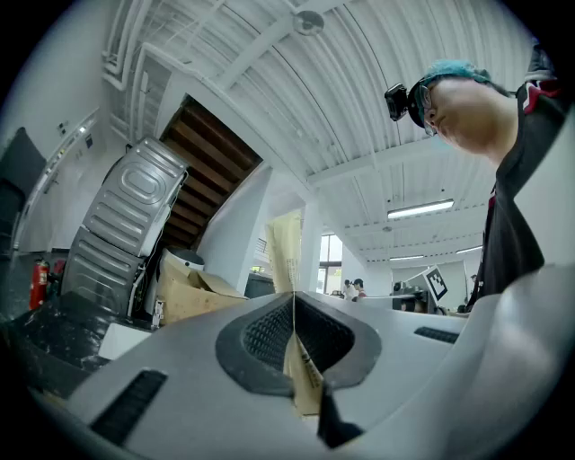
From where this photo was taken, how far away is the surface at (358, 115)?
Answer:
103.9 centimeters
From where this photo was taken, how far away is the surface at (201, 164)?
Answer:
157.6 centimeters
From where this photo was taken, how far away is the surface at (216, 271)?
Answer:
146.9 centimeters
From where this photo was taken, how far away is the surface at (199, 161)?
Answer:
154.5 centimeters
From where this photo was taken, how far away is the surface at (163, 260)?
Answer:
88.1 centimeters
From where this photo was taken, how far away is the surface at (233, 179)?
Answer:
186.8 centimeters
